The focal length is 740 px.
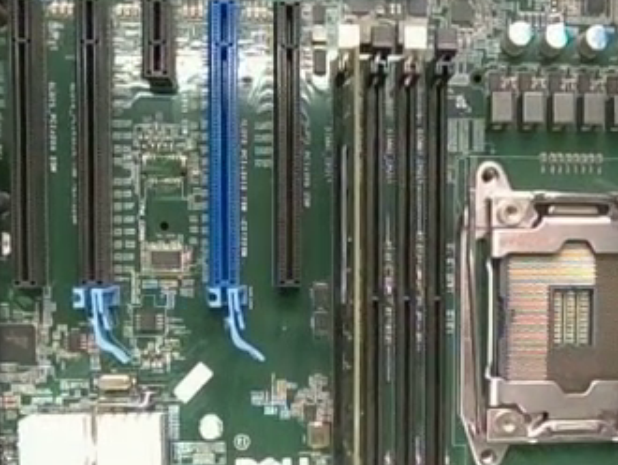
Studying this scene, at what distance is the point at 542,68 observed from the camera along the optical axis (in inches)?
9.85

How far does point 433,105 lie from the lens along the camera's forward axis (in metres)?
0.244

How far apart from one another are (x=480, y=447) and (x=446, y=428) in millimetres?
13

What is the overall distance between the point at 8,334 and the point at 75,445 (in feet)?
0.136

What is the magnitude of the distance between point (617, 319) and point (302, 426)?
0.112 metres

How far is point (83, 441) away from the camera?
8.97 inches

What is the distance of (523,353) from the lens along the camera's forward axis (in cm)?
24.1

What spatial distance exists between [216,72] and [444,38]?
0.072 m

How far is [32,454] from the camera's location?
225 millimetres

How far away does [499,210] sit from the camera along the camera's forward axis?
0.240m

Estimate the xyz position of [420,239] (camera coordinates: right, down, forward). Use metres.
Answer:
(0.037, 0.002, 0.243)

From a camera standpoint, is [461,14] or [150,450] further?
[461,14]

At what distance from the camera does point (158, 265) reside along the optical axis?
0.787 feet

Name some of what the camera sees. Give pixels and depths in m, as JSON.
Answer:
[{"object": "CPU socket", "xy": [566, 314], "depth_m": 0.244}, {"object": "ram", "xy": [353, 278], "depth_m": 0.237}]

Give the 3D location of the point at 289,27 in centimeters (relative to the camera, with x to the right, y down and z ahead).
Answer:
(-0.6, -6.4, 24.1)

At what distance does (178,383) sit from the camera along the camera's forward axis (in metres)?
0.238
